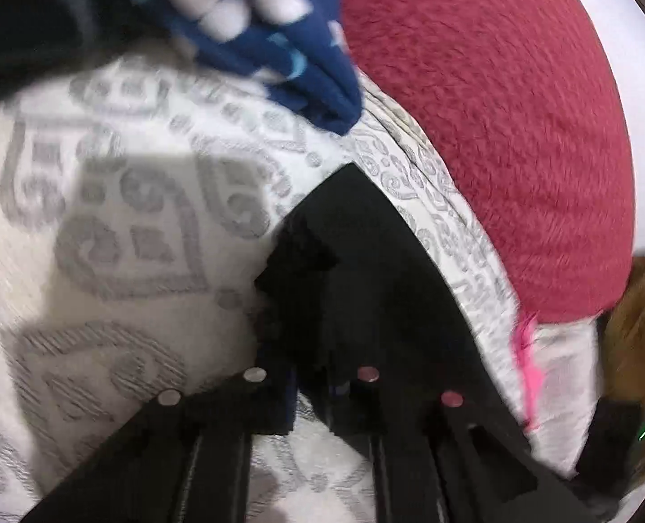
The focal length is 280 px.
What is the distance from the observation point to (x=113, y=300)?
0.258 feet

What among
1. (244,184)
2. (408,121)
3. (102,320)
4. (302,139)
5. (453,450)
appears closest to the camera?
(453,450)

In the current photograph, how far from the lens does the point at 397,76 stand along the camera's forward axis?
307mm

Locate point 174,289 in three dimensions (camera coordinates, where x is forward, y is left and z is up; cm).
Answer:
(9.9, 5.9, -1.1)

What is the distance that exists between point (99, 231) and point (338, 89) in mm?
186

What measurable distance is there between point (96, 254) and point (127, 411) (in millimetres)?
59

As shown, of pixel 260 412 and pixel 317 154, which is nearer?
pixel 260 412

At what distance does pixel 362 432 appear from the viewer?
0.068 meters

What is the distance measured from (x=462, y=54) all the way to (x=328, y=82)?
24.9 centimetres

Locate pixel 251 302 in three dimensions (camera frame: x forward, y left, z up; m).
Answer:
(0.123, 0.032, -0.019)

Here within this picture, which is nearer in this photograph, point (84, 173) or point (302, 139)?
point (84, 173)

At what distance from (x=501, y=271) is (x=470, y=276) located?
0.611ft

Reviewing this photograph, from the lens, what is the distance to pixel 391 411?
6.5cm

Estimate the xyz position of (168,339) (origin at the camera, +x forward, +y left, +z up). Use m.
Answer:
(0.091, 0.059, -0.030)

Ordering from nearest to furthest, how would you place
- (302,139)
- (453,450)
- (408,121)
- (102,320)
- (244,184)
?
(453,450)
(102,320)
(244,184)
(302,139)
(408,121)

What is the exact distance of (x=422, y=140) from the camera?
0.344 meters

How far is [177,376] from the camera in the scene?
89 mm

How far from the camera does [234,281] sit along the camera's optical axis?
12.0 cm

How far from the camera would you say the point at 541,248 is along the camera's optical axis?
43.7 centimetres

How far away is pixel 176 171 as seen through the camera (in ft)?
0.366

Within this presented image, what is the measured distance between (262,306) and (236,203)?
0.052 m

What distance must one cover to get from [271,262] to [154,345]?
6.8 centimetres

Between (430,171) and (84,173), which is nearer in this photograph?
(84,173)
